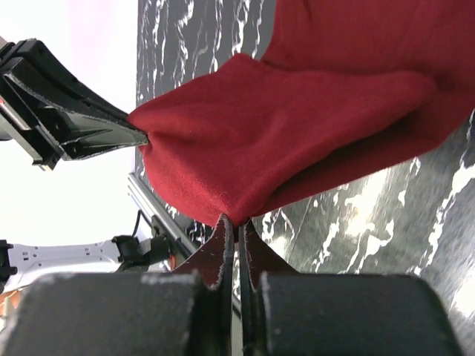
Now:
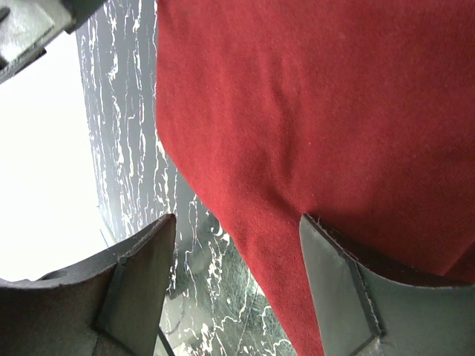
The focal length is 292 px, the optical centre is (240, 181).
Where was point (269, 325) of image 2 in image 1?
hidden
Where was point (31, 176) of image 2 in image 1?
hidden
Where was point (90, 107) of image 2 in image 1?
[145, 67]
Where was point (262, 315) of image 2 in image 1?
hidden
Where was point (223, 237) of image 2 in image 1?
hidden
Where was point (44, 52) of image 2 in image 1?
out of view
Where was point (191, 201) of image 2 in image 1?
hidden
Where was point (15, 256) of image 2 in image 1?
[53, 214]
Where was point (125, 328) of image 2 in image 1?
on the gripper
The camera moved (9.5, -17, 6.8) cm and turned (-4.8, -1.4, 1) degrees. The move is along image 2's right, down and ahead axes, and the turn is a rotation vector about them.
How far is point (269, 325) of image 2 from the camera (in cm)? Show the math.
Match in image 1: hidden, so can't triangulate
Estimated depth ≈ 24.1 cm
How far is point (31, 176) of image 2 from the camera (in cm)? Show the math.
Match in image 1: hidden, so can't triangulate
Estimated depth ≈ 69.2 cm
